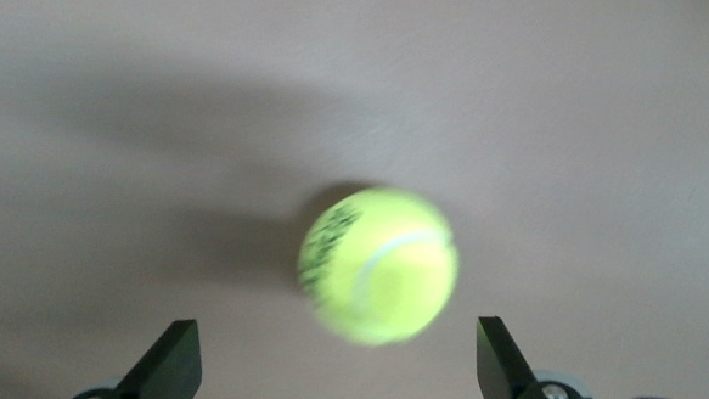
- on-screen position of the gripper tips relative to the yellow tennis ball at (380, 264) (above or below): below
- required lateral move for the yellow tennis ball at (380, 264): right
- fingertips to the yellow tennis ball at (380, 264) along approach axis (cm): 2.2
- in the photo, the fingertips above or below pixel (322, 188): below
